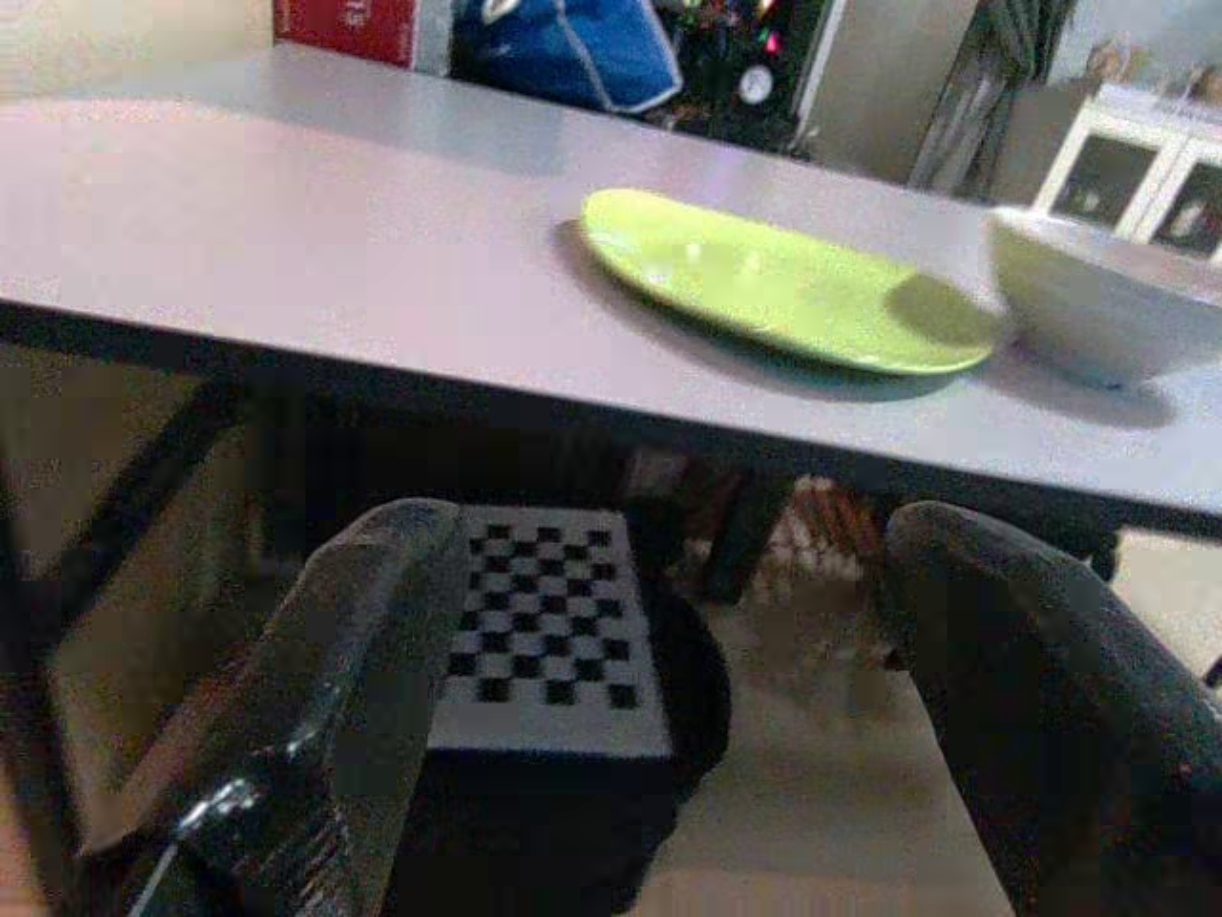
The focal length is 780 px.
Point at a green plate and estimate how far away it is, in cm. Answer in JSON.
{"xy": [673, 256], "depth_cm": 43.6}
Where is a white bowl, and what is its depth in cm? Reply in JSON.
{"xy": [1117, 310], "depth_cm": 37.8}
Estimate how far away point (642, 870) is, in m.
0.820
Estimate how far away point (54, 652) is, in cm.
43.6
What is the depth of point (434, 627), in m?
0.086
